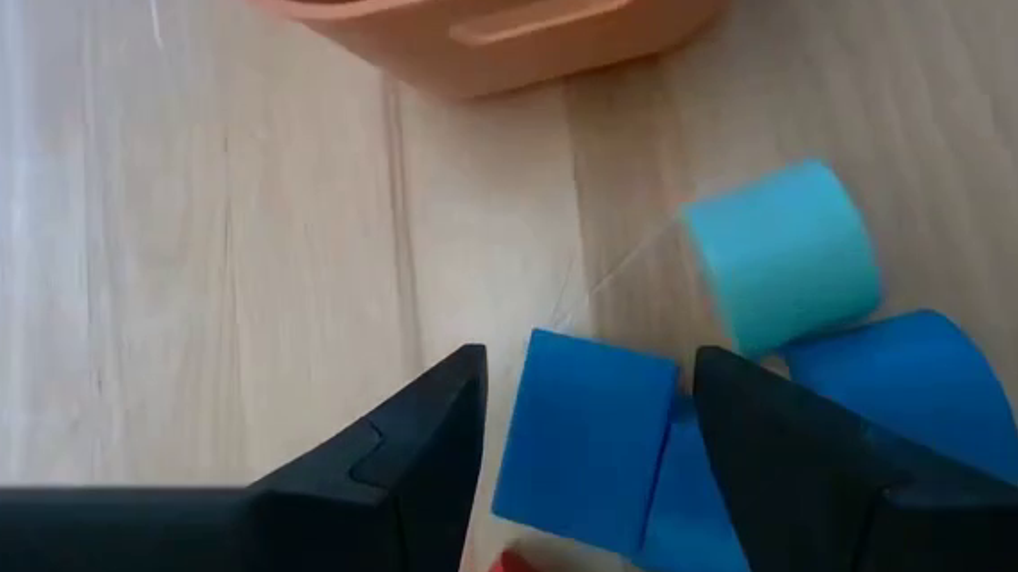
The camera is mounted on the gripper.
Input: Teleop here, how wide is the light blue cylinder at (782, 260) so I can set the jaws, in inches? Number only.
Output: 1.2
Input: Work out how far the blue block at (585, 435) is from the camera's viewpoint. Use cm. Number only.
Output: 11.2
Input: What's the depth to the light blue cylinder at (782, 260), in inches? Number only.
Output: 4.5
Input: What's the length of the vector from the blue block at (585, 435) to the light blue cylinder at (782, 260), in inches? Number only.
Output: 2.0
